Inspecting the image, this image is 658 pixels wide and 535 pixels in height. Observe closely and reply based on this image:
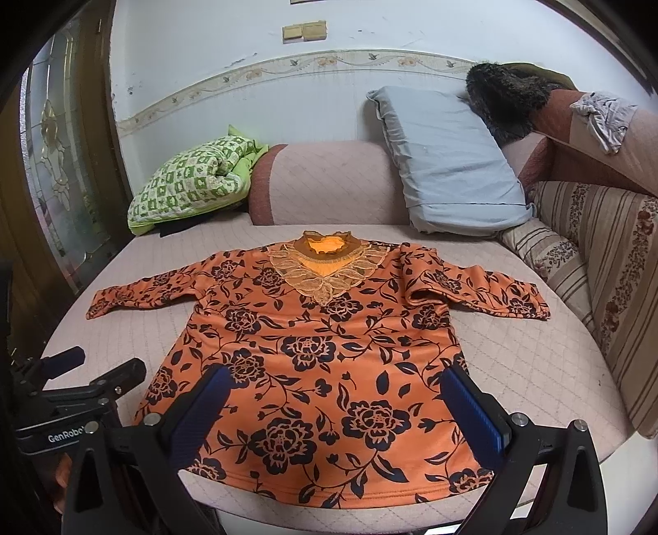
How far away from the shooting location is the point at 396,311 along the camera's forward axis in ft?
1.358

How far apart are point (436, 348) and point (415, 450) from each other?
14.2 centimetres

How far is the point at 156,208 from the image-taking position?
0.656 m

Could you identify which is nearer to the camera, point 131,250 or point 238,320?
point 238,320

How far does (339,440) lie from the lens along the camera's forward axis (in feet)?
0.795

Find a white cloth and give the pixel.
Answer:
(604, 115)

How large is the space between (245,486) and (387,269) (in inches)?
17.61

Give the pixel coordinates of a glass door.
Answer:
(57,165)

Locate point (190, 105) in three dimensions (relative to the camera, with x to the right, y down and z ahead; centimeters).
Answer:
(-62.9, -81.4, 78.4)

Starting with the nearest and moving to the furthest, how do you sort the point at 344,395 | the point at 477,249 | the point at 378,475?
1. the point at 378,475
2. the point at 344,395
3. the point at 477,249

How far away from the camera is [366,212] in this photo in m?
0.707

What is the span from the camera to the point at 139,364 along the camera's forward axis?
13.3 cm

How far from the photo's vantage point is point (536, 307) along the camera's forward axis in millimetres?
370

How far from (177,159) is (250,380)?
29.38 inches

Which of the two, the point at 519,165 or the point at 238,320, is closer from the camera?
the point at 238,320

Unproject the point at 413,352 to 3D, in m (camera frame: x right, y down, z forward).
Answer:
(0.110, 0.087, 0.319)

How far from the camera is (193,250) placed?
0.633m

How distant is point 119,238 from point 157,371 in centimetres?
112.3

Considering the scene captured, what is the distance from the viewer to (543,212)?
1.665ft

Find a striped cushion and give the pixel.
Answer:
(600, 263)
